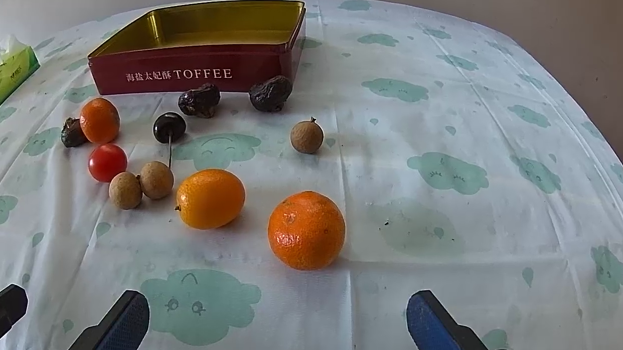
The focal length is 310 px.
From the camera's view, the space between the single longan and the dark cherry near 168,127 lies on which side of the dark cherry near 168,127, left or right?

Right

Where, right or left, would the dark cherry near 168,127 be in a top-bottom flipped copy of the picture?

Left

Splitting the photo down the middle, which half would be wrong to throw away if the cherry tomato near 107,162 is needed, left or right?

Left

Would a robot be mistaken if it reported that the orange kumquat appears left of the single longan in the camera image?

No

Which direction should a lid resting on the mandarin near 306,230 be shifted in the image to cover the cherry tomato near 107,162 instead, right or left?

Left

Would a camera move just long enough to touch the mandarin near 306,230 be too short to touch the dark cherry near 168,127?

Yes

